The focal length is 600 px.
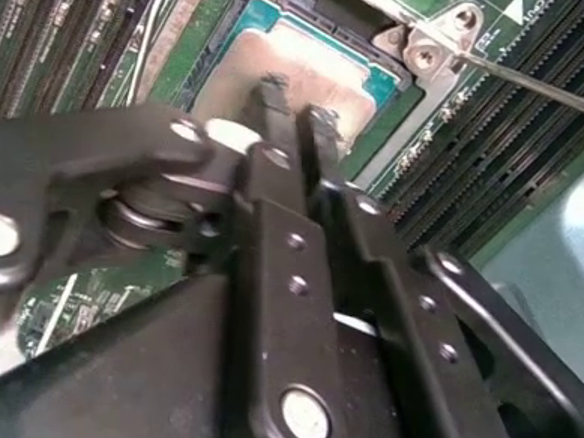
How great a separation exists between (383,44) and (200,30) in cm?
4.8

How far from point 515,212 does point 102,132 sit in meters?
0.14

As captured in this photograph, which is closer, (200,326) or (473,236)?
(200,326)

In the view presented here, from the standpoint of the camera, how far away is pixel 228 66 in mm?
151

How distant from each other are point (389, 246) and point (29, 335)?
0.16 meters

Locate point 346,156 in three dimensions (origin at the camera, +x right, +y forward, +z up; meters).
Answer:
(0.016, 0.175, 0.018)

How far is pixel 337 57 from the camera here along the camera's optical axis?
0.15m

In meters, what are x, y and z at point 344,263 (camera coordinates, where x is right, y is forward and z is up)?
(0.009, 0.112, -0.008)

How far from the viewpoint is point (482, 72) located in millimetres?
164

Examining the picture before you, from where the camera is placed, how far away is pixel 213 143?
0.12 m

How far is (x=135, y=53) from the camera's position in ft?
0.50

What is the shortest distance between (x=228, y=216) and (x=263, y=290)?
3.3 cm

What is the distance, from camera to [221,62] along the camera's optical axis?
151 millimetres

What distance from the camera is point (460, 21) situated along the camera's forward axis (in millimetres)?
154

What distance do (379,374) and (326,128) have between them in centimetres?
7.5

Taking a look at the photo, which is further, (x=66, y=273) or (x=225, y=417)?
(x=66, y=273)

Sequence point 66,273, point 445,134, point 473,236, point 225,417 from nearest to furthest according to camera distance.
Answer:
1. point 225,417
2. point 66,273
3. point 445,134
4. point 473,236

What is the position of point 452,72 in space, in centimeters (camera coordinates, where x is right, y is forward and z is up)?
(4.3, 16.0, 3.9)

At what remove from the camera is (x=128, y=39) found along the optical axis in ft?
0.49

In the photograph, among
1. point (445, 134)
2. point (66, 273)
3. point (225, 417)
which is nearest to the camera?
point (225, 417)

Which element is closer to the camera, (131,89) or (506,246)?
(131,89)

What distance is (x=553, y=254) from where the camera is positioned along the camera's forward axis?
7.29 inches
